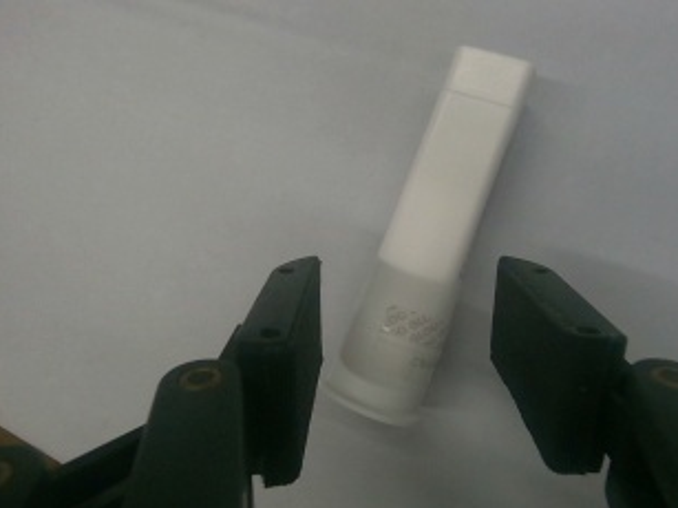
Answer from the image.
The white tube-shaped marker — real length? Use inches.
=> about 3.5 inches
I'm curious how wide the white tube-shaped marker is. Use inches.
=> about 0.7 inches
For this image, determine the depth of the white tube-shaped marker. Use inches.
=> about 4.3 inches
